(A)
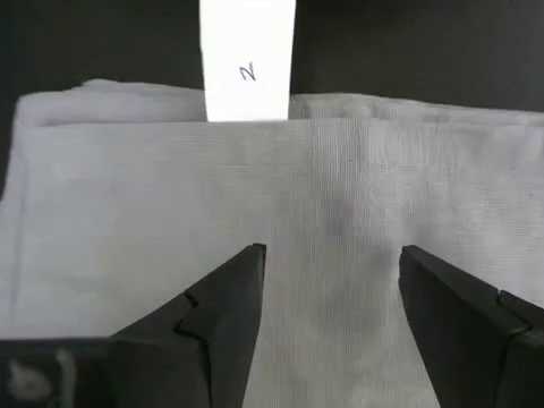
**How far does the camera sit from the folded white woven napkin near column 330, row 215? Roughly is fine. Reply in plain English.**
Approximately 13 centimeters.

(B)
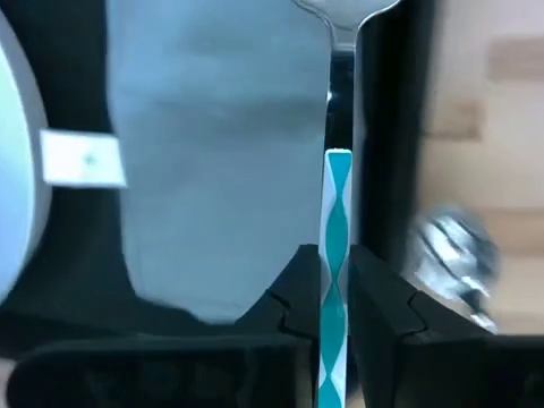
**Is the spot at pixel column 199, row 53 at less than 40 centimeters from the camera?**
Yes.

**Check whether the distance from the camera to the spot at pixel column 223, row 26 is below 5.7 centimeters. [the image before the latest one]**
No.

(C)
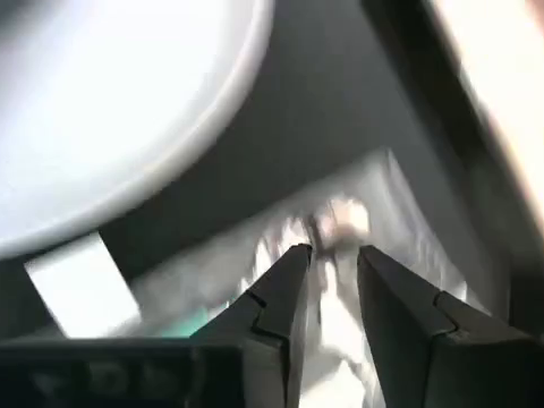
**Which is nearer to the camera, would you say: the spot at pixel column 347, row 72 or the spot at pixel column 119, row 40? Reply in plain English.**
I'd say the spot at pixel column 119, row 40.

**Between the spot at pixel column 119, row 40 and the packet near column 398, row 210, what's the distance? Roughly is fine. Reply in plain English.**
Approximately 16 centimeters.

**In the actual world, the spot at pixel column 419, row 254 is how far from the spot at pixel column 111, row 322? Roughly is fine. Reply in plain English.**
Roughly 15 centimeters in a straight line.

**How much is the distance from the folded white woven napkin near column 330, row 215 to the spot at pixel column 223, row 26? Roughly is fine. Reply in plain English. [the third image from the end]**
I'd say 7 centimeters.

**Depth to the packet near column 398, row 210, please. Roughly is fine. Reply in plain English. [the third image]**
I'd say 20 centimeters.

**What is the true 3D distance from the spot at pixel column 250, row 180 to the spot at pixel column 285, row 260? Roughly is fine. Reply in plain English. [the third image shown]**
Estimated: 9 centimeters.

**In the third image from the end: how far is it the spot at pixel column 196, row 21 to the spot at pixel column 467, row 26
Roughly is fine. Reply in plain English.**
Estimated: 9 centimeters.

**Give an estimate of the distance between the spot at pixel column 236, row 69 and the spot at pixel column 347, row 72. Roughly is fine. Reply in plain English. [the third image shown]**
About 7 centimeters.

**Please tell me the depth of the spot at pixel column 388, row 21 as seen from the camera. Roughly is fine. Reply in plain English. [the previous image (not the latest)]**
About 16 centimeters from the camera.

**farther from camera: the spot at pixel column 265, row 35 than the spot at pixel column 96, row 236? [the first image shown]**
No.

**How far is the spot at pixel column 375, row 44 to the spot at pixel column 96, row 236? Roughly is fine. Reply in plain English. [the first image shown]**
About 12 centimeters apart.

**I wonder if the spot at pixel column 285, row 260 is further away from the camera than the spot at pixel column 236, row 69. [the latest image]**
No.

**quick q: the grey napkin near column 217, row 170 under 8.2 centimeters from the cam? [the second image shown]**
No.

